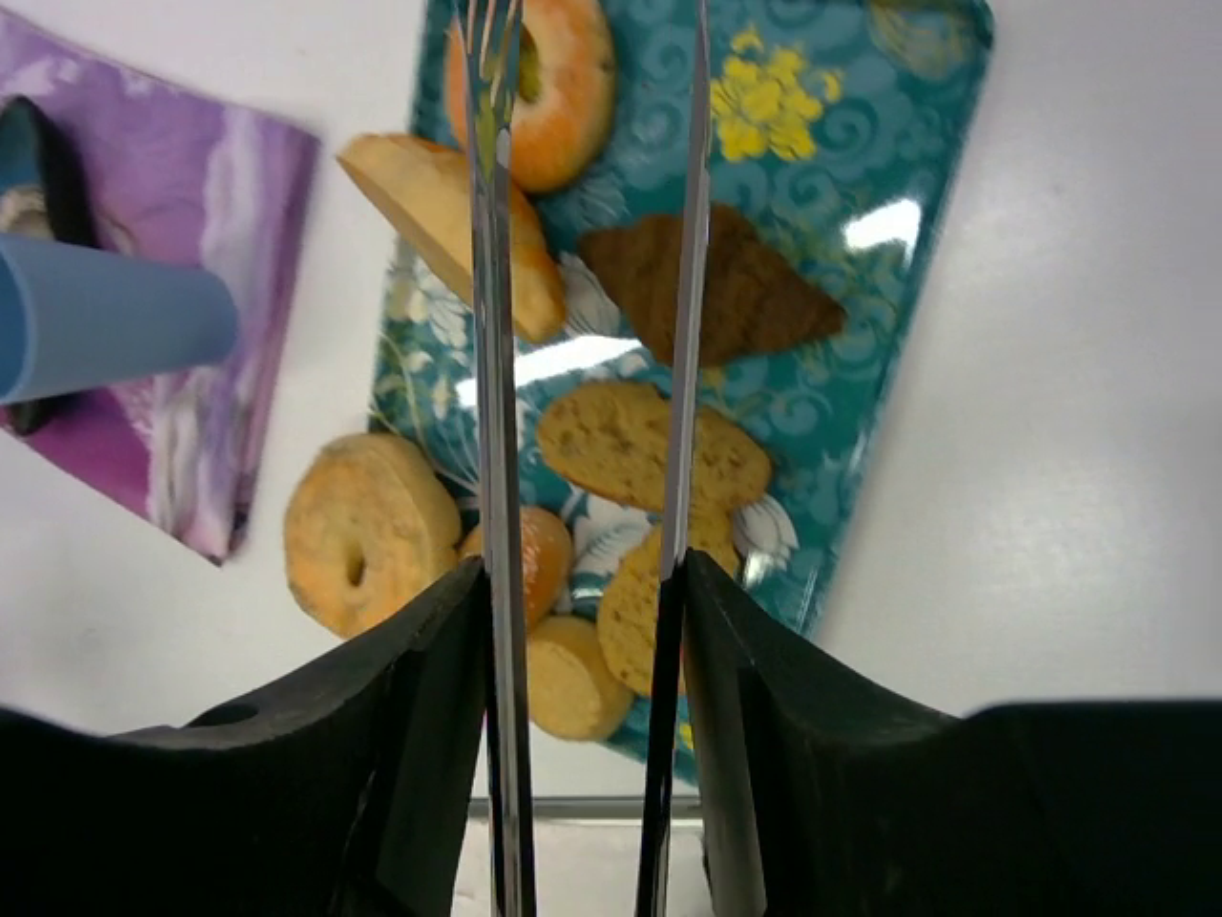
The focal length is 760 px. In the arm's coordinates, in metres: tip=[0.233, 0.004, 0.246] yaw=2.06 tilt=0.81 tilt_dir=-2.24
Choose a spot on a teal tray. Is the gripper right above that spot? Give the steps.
Teal tray: pixel (842, 96)
Going straight down, the gripper lands at: (793, 439)
Offset right in the image ≈ 0.019 m
Offset up in the image ≈ 0.147 m
Image right, in the arm's axes = (cos(yaw), sin(yaw)) = (cos(2.06), sin(2.06)) = (-0.470, 0.883)
Image up, in the arm's axes = (-sin(yaw), cos(yaw)) = (-0.883, -0.470)
Move = offset right × image right + offset up × image up = 0.019 × (-0.470, 0.883) + 0.147 × (-0.883, -0.470) = (-0.139, -0.052) m
Target = tip + move = (0.233, 0.004) + (-0.139, -0.052) = (0.094, -0.048) m
Length of the move = √((-0.139)² + (-0.052)²) = 0.148 m
Lined up (within 0.02 m)? 0.148 ≥ 0.02, so no
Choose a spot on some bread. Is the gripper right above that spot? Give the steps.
Bread: pixel (604, 430)
Going straight down, the gripper lands at: (793, 439)
Offset right in the image ≈ -0.081 m
Offset up in the image ≈ 0.006 m
Image right, in the arm's axes = (cos(yaw), sin(yaw)) = (cos(2.06), sin(2.06)) = (-0.470, 0.883)
Image up, in the arm's axes = (-sin(yaw), cos(yaw)) = (-0.883, -0.470)
Move = offset right × image right + offset up × image up = -0.081 × (-0.470, 0.883) + 0.006 × (-0.883, -0.470) = (0.033, -0.074) m
Target = tip + move = (0.233, 0.004) + (0.033, -0.074) = (0.266, -0.070) m
Length of the move = √(0.033² + (-0.074)²) = 0.081 m
Lined up (within 0.02 m)? 0.081 ≥ 0.02, so no
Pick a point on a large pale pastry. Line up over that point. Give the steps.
Large pale pastry: pixel (371, 520)
Going straight down, the gripper lands at: (793, 439)
Offset right in the image ≈ -0.202 m
Offset up in the image ≈ -0.041 m
Image right, in the arm's axes = (cos(yaw), sin(yaw)) = (cos(2.06), sin(2.06)) = (-0.470, 0.883)
Image up, in the arm's axes = (-sin(yaw), cos(yaw)) = (-0.883, -0.470)
Move = offset right × image right + offset up × image up = -0.202 × (-0.470, 0.883) + (-0.041) × (-0.883, -0.470) = (0.131, -0.159) m
Target = tip + move = (0.233, 0.004) + (0.131, -0.159) = (0.364, -0.155) m
Length of the move = √(0.131² + (-0.159)²) = 0.206 m
Lined up before the move (within 0.02 m)? 0.206 ≥ 0.02, so no
